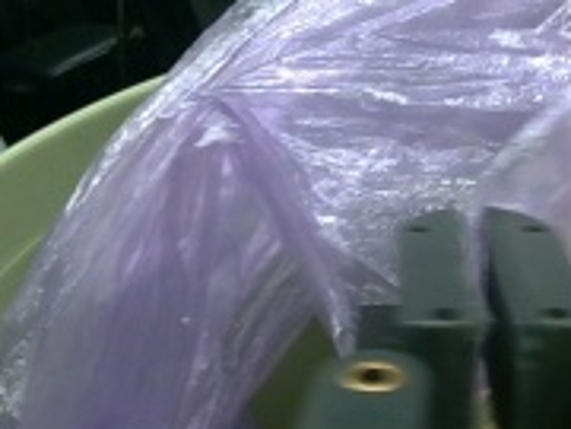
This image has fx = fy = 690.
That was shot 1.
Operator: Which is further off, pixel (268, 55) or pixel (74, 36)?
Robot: pixel (74, 36)
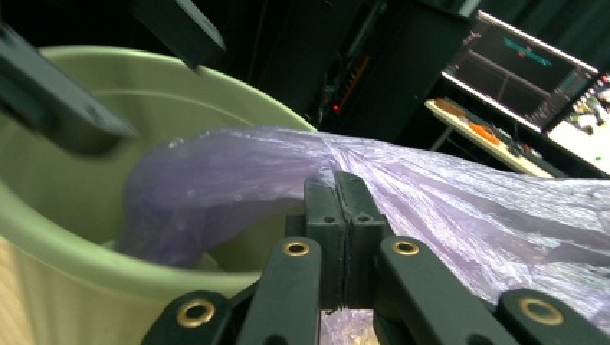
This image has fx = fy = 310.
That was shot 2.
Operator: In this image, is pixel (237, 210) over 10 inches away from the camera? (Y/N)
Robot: N
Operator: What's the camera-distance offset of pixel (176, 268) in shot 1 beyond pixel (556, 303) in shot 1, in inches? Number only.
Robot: 2.6
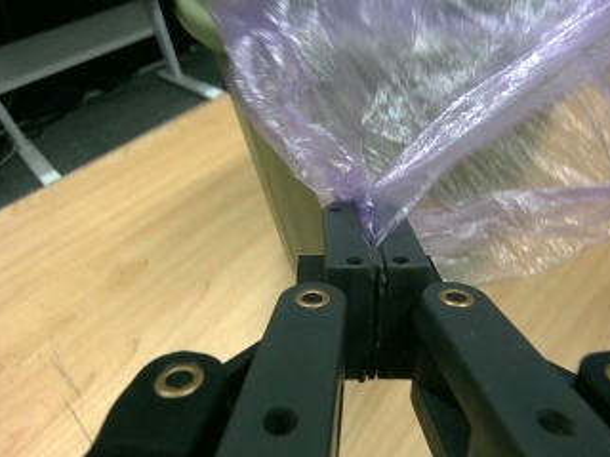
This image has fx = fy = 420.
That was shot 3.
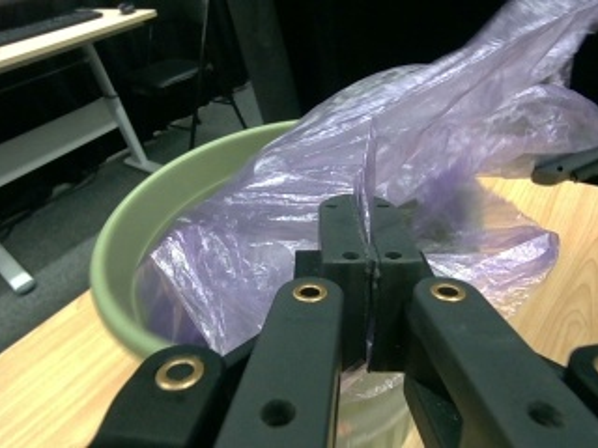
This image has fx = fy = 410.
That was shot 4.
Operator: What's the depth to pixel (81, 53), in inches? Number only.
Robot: 75.2
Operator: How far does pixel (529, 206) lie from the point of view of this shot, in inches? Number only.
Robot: 19.0
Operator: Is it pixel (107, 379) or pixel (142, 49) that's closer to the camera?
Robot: pixel (107, 379)
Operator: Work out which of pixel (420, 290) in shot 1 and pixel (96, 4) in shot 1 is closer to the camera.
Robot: pixel (420, 290) in shot 1
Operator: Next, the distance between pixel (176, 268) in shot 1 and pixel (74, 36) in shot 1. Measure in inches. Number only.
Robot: 80.8
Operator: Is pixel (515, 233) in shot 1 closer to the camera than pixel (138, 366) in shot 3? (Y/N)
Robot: Y
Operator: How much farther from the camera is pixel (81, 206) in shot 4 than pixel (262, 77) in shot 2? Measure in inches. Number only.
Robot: 11.7
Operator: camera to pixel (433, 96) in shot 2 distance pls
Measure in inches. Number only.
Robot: 65.0
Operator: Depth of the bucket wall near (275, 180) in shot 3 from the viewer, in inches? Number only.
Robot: 9.5
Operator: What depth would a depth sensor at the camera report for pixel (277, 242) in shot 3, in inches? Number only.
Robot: 13.8
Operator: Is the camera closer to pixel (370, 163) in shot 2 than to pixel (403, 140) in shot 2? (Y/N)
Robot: Y
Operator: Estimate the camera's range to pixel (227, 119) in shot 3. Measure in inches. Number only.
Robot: 19.9
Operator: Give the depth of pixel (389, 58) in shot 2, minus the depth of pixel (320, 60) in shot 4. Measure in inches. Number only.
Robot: 17.6
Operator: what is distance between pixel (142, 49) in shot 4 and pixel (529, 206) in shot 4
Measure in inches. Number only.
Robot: 84.0
